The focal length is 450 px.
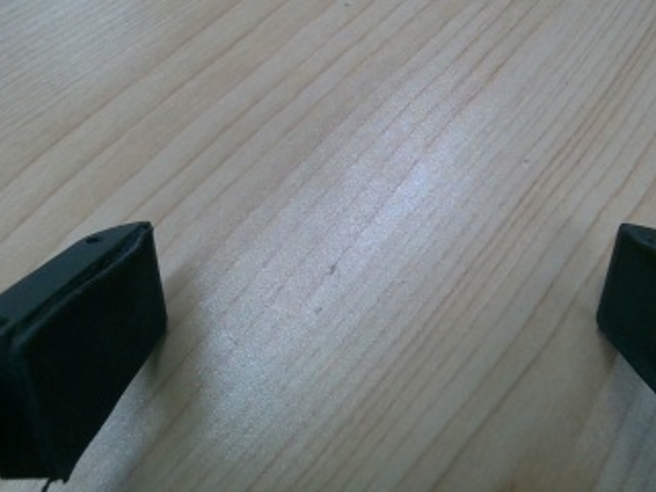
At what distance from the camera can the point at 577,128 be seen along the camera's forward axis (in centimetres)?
11.5

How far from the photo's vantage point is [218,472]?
8.9 centimetres

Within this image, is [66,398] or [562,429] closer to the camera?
[66,398]

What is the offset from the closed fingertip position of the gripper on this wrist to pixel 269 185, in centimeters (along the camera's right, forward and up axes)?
(-3.1, 0.2, 1.7)

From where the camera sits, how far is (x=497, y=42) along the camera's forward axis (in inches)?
5.01

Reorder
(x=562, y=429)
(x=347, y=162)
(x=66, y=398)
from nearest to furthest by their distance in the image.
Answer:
1. (x=66, y=398)
2. (x=562, y=429)
3. (x=347, y=162)

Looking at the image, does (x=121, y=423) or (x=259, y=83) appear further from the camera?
(x=259, y=83)

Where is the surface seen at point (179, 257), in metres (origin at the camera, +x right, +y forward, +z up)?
(-0.035, 0.107, -0.003)

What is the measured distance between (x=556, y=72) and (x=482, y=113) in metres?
0.027

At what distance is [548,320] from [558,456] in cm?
2.8

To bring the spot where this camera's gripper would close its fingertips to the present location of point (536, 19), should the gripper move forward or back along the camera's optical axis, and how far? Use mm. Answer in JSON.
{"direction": "forward", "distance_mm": 20}

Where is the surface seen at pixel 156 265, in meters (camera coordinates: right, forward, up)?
(-0.032, 0.086, -0.004)

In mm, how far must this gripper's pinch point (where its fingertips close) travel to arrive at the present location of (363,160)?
25

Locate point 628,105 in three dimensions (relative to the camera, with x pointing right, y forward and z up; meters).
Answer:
(0.083, 0.118, 0.039)

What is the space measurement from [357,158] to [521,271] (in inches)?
1.92

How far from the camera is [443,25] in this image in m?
0.130

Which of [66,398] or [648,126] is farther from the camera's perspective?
[648,126]

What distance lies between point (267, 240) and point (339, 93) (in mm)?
47

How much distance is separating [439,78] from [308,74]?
37mm

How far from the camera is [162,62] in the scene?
129mm

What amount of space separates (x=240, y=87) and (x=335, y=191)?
1.65 inches

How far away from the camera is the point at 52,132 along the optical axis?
4.76 inches

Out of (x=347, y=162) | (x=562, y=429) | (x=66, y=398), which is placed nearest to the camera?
(x=66, y=398)

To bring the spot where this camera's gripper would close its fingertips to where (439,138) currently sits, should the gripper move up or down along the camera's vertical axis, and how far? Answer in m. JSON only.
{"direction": "up", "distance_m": 0.030}

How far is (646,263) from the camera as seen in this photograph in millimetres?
73

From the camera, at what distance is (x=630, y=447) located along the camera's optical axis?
0.087m

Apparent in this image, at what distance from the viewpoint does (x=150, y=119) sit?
12.1 cm
